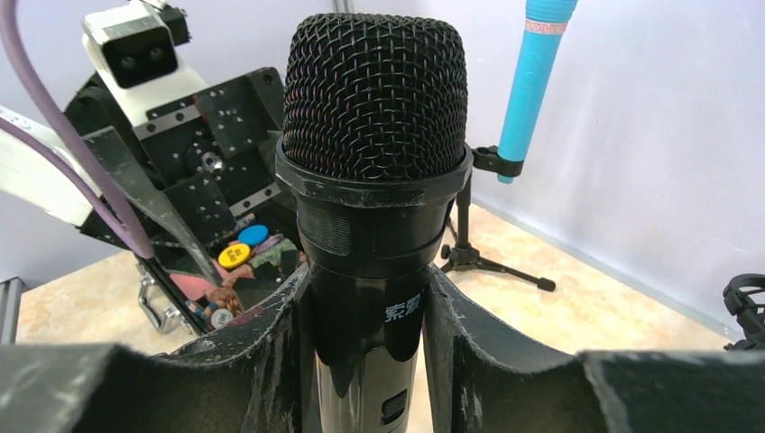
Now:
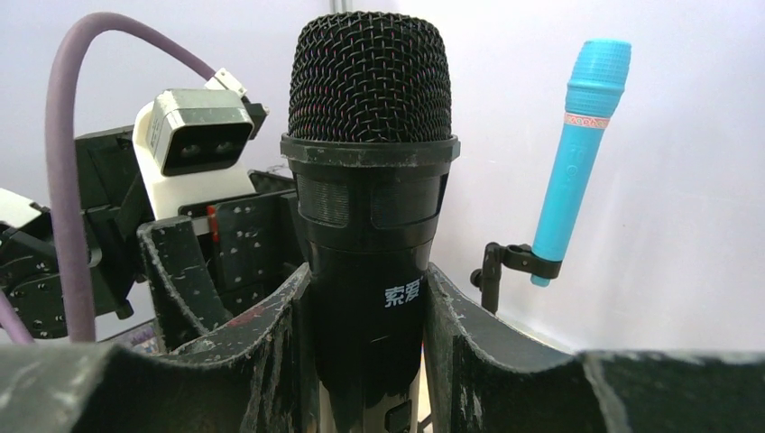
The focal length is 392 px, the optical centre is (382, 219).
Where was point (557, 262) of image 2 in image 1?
[519, 161]
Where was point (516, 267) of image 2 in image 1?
[483, 167]
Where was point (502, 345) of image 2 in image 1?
on the gripper
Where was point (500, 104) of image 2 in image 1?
out of view
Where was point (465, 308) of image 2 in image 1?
on the gripper
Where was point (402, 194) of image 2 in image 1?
moved
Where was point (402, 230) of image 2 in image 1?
moved
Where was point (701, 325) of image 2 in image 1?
[654, 211]
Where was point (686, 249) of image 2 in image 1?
[649, 143]
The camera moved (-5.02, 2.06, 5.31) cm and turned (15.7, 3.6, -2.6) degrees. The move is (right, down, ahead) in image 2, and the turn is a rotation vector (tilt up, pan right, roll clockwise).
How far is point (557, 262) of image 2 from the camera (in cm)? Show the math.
Match in image 1: (519, 161)
Lens distortion: small
Corrected for the turn = (519, 161) rotated by (-15.7, -3.6, 2.6) degrees = (492, 275)
Shift in x = 492 - 557 = -65 px
Pixels from centre = 492 - 382 = 110 px
Depth = (focal length * move right - pixels from centre * move ahead) / shift = (392 * (-5.02) - 110 * 5.31) / (-65) = (-1967.84 - 584.1) / (-65) = -2551.94 / (-65) = 39.3 cm
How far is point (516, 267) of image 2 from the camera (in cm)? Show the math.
Match in image 1: (483, 167)
Lens distortion: small
Corrected for the turn = (483, 167) rotated by (-15.7, -3.6, 2.6) degrees = (457, 279)
Shift in x = 457 - 516 = -59 px
Pixels from centre = 457 - 382 = 75 px
Depth = (focal length * move right - pixels from centre * move ahead) / shift = (392 * (-5.02) - 75 * 5.31) / (-59) = (-1967.84 - 398.25) / (-59) = -2366.09 / (-59) = 40.1 cm
